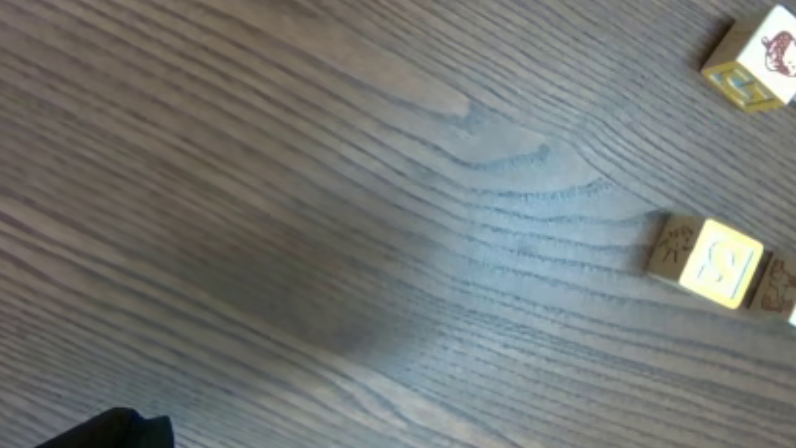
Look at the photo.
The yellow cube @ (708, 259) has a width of 4.1 centimeters.
